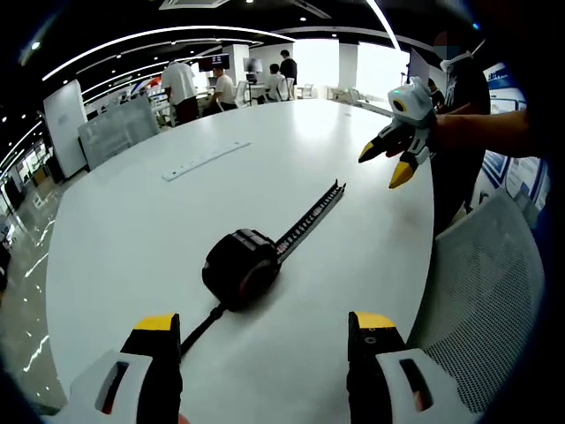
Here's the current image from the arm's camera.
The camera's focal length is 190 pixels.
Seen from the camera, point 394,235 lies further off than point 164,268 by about 5 centimetres.
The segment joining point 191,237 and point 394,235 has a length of 35 centimetres.
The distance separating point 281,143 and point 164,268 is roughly 48 centimetres.
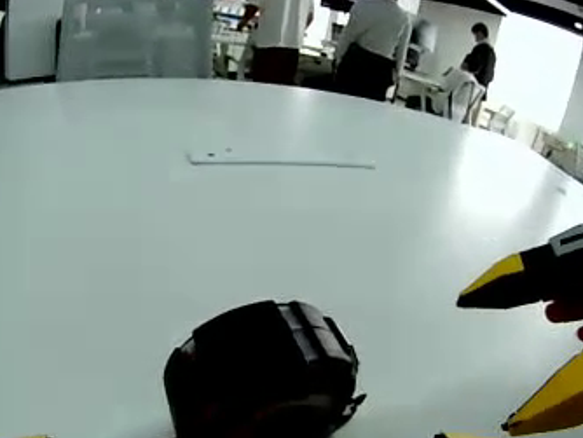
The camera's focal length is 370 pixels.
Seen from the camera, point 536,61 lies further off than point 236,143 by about 350 centimetres.
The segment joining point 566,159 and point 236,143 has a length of 447 centimetres.
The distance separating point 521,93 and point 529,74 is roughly 34 centimetres.
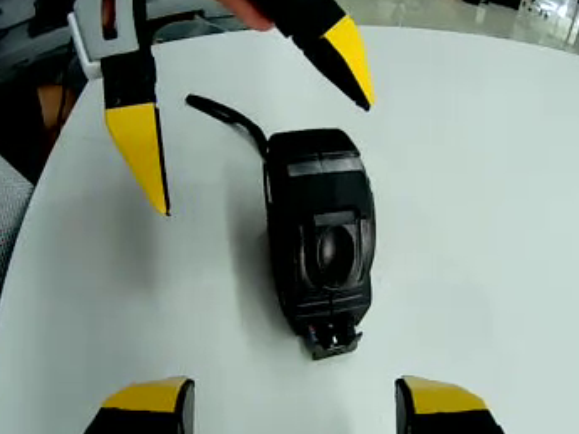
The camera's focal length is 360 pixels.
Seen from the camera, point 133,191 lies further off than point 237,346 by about 7 centimetres.
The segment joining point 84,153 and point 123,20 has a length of 20 centimetres.
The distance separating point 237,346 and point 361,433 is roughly 8 centimetres.
